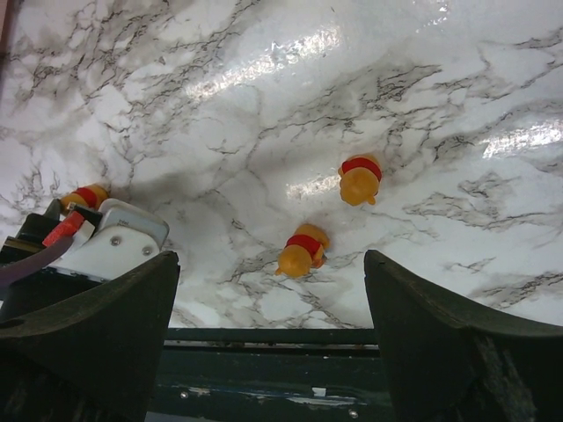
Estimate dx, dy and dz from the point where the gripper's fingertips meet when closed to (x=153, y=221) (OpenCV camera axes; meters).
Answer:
(-0.074, -0.015, 0.063)

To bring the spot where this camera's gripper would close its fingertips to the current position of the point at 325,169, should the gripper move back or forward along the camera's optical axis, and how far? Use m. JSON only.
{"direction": "forward", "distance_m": 0.120}

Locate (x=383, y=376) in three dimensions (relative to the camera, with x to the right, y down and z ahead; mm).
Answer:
(99, 162, 339)

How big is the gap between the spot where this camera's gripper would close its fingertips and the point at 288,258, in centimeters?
11.5

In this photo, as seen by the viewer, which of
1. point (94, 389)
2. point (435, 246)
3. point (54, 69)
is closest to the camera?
point (94, 389)

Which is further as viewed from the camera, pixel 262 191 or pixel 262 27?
pixel 262 191

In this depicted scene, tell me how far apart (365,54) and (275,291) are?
0.223 meters

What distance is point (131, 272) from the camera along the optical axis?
0.382 feet

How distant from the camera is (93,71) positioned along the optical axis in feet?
0.996

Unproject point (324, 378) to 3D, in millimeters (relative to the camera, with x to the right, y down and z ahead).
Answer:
(43, 179, 371)

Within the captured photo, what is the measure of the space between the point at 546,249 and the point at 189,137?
286 mm

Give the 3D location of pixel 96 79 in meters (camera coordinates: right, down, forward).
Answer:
(-0.168, -0.119, 0.306)

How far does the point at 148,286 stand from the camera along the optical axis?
117 mm

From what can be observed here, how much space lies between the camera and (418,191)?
0.251 m

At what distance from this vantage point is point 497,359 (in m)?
0.056

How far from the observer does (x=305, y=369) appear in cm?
37.5

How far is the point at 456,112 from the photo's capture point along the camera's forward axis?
222mm

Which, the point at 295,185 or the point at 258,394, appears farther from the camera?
the point at 258,394

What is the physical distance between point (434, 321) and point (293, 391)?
1.200ft

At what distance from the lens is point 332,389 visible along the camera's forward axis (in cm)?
37.2

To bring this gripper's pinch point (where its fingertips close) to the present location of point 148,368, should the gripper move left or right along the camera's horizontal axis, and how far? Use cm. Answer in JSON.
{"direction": "left", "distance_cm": 4.0}

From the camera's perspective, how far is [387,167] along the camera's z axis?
9.91 inches

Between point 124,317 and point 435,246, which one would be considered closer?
point 124,317

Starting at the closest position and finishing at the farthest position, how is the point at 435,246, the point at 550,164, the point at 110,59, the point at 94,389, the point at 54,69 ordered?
1. the point at 94,389
2. the point at 550,164
3. the point at 435,246
4. the point at 110,59
5. the point at 54,69

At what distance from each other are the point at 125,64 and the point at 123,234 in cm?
17.0

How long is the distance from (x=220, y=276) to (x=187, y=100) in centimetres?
17.6

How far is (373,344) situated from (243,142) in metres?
0.224
